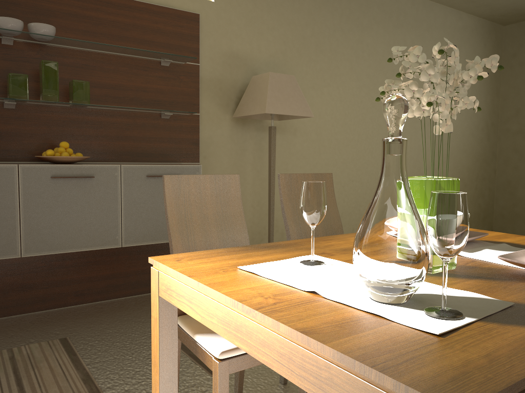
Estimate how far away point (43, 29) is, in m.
2.888
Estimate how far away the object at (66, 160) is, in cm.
301.3
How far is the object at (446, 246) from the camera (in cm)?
85.5
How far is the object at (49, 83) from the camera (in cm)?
295.1
